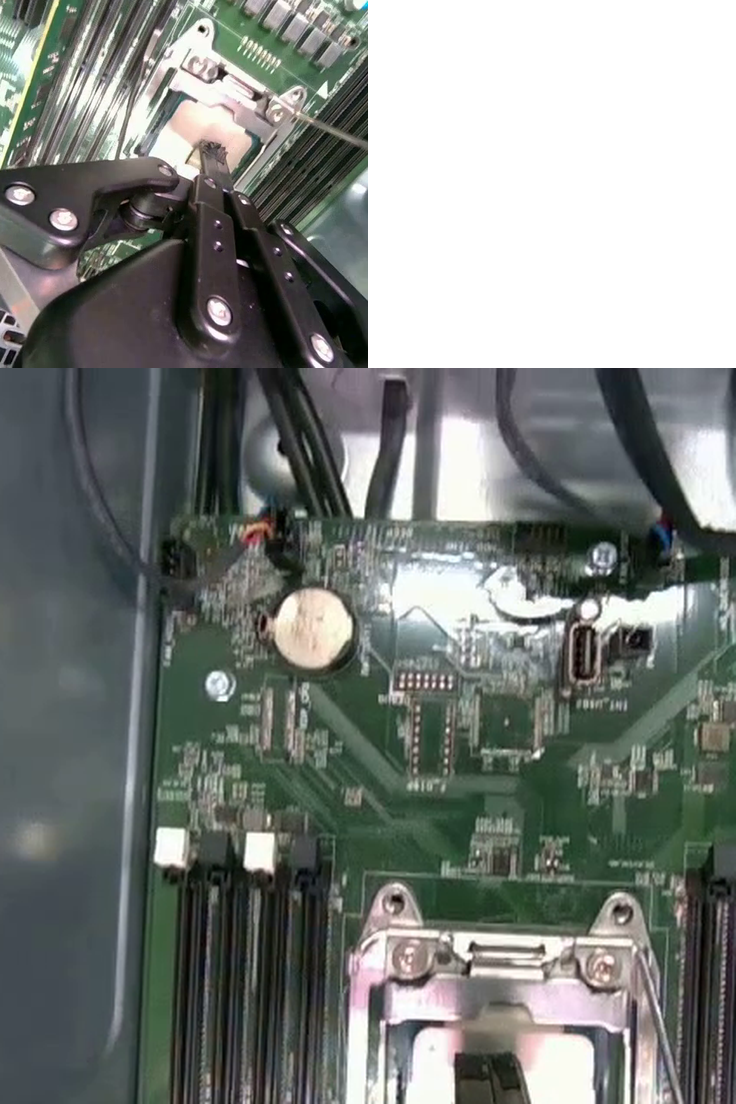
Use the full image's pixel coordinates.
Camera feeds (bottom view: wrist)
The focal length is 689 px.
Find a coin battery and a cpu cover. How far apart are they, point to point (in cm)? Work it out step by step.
Coin battery: at (313, 631), depth ≈ 16.6 cm
Cpu cover: at (502, 968), depth ≈ 16.4 cm
Offset in the image plane ≈ 9.3 cm
Depth offset = 16.6 - 16.4 = 0.2 cm
Distance = √(offset in the image plane² + depth offset²) = √(9.3² + 0.2²) = 9.3 cm
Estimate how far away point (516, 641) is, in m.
0.171
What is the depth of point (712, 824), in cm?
16.9
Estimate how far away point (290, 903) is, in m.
0.168
